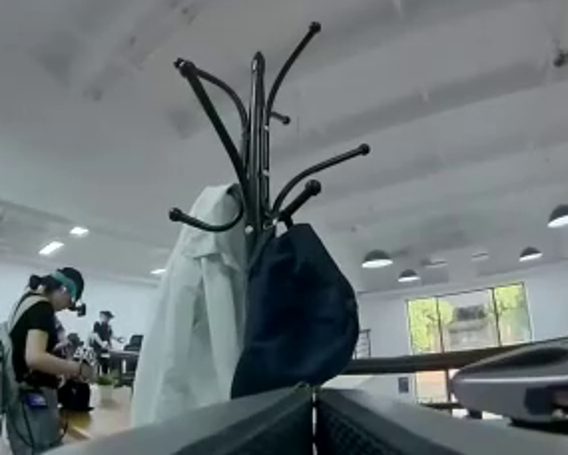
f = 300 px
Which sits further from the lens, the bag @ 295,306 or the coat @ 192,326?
My answer is the coat.
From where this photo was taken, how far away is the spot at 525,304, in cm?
495.3 cm, roughly.
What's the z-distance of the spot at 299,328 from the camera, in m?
I'd say 0.340 m.
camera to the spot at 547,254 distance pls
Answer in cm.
528.7 cm.
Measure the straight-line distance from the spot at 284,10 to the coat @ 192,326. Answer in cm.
That's roughly 247.2 cm.
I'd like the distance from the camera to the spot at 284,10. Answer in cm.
210.0 cm.
